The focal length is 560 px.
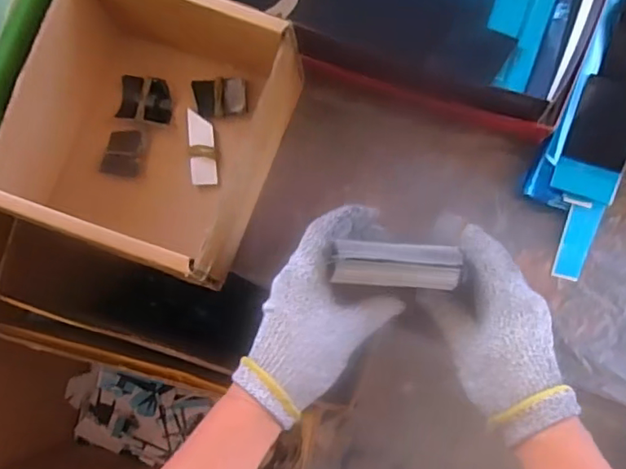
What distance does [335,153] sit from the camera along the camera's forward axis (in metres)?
0.491

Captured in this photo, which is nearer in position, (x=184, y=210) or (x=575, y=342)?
(x=575, y=342)

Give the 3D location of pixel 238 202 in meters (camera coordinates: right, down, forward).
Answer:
(-0.056, -0.022, 0.426)

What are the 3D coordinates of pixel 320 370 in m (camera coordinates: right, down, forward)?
(0.005, 0.091, 0.363)

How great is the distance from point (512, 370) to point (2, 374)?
85.2 centimetres

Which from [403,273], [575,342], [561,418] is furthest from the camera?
[575,342]

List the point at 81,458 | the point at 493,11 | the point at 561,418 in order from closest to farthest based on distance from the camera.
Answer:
1. the point at 561,418
2. the point at 493,11
3. the point at 81,458

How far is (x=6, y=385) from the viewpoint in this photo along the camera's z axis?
90.8 cm

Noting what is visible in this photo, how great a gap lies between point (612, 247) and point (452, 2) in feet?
0.801

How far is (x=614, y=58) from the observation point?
1.540 feet

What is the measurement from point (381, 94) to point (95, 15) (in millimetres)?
243

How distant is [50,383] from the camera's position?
40.40 inches

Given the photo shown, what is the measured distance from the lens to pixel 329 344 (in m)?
0.364

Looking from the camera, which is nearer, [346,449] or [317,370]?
[317,370]

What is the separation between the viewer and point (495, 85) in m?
0.467

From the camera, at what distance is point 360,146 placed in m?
0.494

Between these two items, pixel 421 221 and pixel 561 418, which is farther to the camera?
pixel 421 221

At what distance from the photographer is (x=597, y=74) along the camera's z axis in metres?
0.468

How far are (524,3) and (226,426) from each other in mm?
405

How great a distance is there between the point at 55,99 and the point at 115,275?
24.43 inches

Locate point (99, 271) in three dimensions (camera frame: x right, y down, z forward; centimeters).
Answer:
(-38.8, 7.1, 101.2)

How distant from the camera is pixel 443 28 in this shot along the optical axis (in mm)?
496

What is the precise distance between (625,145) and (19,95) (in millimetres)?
469
